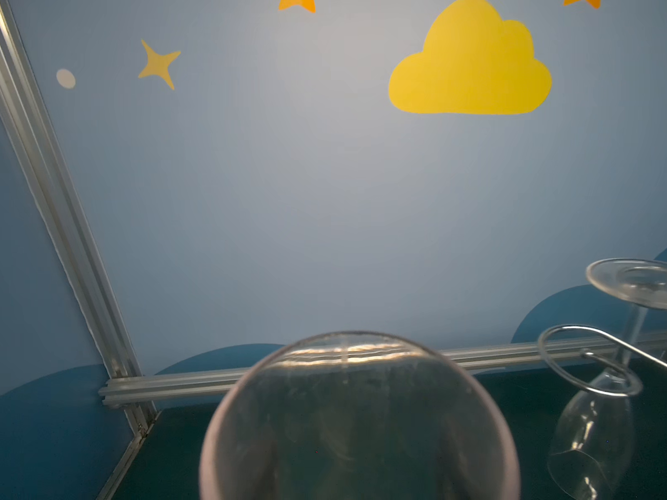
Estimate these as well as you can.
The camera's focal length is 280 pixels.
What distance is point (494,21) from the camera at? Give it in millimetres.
The depth is 399 mm.
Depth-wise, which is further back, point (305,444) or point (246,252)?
Point (246,252).
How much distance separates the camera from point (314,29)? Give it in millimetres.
Roughly 391 mm from the viewpoint.
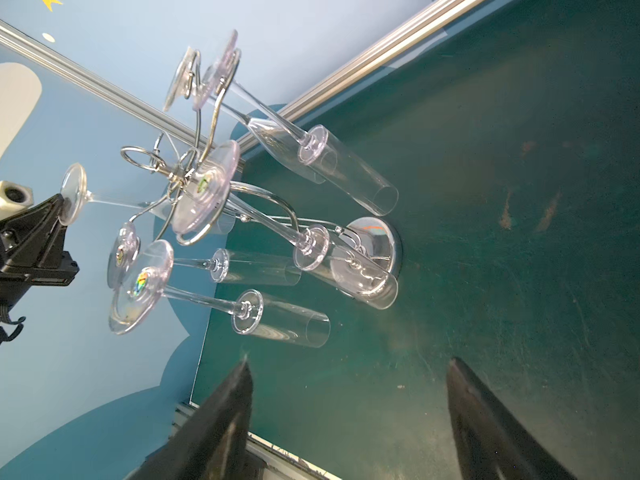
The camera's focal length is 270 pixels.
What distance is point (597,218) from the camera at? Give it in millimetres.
The depth is 275 mm.
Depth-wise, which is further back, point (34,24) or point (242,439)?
Point (34,24).
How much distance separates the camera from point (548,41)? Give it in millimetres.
Roughly 351 mm from the viewpoint.
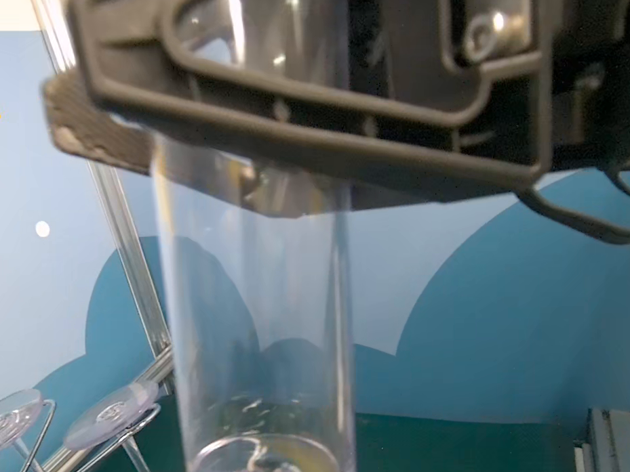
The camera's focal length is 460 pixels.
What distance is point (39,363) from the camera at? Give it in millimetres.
The depth is 645 mm.
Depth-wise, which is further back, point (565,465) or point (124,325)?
Point (124,325).
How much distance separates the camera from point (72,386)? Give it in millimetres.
Roughly 700 mm from the viewpoint.
